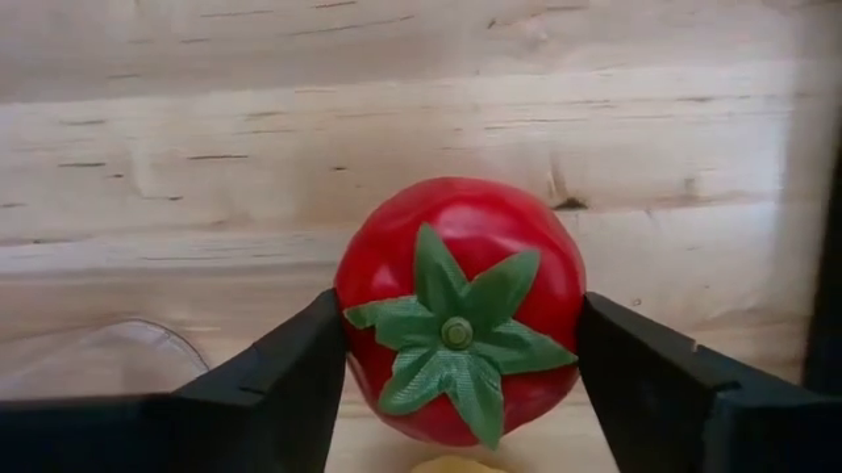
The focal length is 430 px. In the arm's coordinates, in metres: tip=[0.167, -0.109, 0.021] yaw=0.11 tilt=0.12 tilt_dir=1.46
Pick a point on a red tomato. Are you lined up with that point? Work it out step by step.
Red tomato: at (459, 315)
Where the gripper would land: (470, 311)
Error right in the image ≈ -0.004 m
Error up in the image ≈ 0.007 m
Image right, in the arm's axes = (cos(yaw), sin(yaw)) = (cos(0.11), sin(0.11)) = (0.994, 0.110)
Image up, in the arm's axes = (-sin(yaw), cos(yaw)) = (-0.110, 0.994)
Move = error right × image right + error up × image up = -0.004 × (0.994, 0.110) + 0.007 × (-0.110, 0.994) = (-0.005, 0.007) m
New position = tip + move = (0.167, -0.109) + (-0.005, 0.007) = (0.162, -0.102) m
Distance to move = √((-0.005)² + 0.007²) = 0.009 m
Lined up (within 0.02 m)? 0.009 < 0.02, so yes
